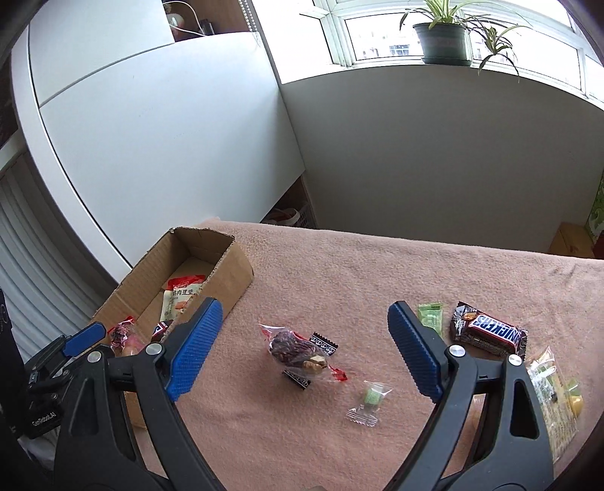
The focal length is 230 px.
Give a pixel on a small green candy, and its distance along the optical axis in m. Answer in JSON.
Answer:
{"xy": [371, 399], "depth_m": 0.151}

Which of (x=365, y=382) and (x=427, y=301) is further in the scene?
(x=427, y=301)

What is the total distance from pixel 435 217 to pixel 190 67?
811mm

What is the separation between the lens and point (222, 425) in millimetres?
154

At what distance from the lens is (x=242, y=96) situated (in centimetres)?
50.7

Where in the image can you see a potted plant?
(444,42)

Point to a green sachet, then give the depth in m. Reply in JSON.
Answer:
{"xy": [430, 319], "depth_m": 0.182}

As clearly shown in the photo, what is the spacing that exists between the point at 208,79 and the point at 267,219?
1.722ft

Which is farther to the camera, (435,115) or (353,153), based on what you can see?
(353,153)

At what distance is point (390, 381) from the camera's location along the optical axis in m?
0.16

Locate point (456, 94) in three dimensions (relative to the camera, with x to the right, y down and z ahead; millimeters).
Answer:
(390, -364, 407)

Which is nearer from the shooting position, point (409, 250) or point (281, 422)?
point (281, 422)

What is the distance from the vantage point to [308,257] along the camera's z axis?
0.965 feet

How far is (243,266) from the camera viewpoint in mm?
272

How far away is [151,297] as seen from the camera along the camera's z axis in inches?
12.14

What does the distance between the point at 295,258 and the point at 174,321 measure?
6.56 inches

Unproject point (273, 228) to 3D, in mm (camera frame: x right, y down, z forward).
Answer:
(-46, -15, 359)

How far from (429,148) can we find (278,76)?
50.2 cm

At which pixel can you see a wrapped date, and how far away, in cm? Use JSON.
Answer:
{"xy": [298, 349], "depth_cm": 16.2}

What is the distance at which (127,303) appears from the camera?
273 mm

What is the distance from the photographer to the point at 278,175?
27.04 inches
